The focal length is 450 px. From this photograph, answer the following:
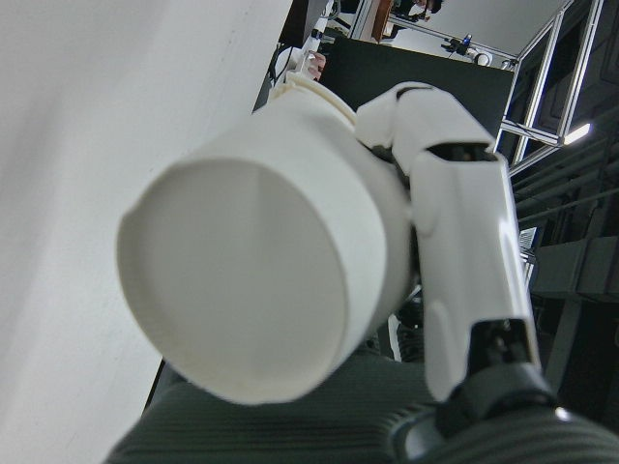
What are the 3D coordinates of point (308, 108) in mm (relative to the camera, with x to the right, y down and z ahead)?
(-1, -32, 113)

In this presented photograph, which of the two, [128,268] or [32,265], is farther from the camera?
[32,265]

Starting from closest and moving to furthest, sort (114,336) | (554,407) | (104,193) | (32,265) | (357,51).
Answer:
1. (554,407)
2. (32,265)
3. (104,193)
4. (114,336)
5. (357,51)

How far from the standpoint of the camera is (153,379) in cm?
46.8

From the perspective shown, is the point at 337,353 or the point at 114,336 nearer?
the point at 337,353

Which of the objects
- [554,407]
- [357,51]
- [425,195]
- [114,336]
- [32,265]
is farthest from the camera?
[357,51]

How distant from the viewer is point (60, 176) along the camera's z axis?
0.720ft

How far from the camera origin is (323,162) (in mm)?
91

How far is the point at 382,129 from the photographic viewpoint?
0.105 meters

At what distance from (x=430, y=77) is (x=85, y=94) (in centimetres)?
65.3

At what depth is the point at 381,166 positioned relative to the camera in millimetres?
104

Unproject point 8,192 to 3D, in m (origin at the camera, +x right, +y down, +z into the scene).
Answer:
(-0.128, -0.018, 0.190)

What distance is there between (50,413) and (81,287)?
86 mm

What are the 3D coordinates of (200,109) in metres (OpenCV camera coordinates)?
(-0.089, -0.102, 0.363)

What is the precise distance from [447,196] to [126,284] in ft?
0.217

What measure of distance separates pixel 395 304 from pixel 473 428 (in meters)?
0.035

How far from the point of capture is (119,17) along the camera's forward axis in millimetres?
224

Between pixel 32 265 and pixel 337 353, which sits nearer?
pixel 337 353

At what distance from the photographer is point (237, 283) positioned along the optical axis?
8.5 centimetres

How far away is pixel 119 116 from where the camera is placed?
253mm

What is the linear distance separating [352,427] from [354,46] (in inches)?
32.12

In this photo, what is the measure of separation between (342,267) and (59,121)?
0.185 meters

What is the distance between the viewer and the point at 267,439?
0.251ft
